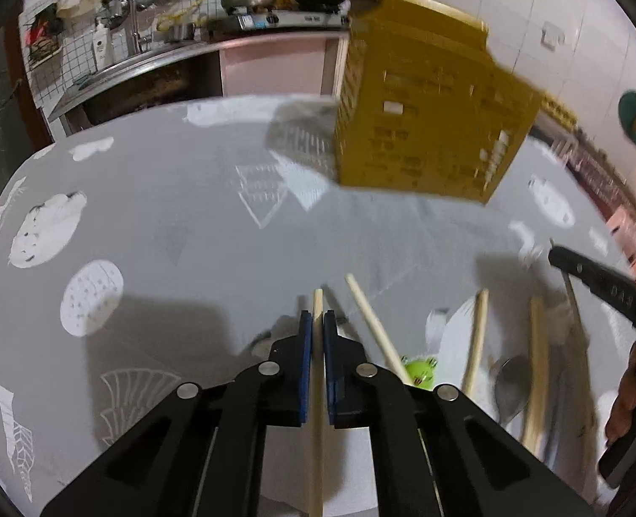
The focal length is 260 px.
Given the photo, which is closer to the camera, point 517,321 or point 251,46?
point 517,321

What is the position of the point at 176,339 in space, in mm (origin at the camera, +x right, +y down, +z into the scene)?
(-77, 44, 123)

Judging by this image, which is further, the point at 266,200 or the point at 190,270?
the point at 266,200

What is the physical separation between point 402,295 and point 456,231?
0.081 metres

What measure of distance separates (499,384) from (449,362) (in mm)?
43

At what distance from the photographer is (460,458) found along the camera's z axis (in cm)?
3.8

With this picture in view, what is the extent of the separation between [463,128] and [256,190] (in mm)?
163

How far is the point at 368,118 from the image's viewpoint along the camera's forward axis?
0.152 meters

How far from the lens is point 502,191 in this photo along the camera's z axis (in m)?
0.231

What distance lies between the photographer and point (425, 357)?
0.428 ft

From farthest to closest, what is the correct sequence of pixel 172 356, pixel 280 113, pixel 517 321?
1. pixel 280 113
2. pixel 517 321
3. pixel 172 356

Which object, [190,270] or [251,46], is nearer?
[190,270]

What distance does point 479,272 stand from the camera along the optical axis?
0.167 m

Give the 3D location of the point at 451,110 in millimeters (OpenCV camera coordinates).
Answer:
(92, -101, 142)

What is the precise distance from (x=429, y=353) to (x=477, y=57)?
187mm

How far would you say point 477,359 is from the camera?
0.129 metres

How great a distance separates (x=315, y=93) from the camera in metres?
1.147

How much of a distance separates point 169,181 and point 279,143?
0.105 meters

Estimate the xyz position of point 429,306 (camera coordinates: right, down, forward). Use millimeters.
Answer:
(68, 29, 149)

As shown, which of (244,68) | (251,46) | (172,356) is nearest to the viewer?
(172,356)

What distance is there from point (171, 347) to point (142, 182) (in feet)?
0.493

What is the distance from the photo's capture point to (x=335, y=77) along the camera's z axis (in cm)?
106.9

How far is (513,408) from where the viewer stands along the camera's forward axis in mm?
109
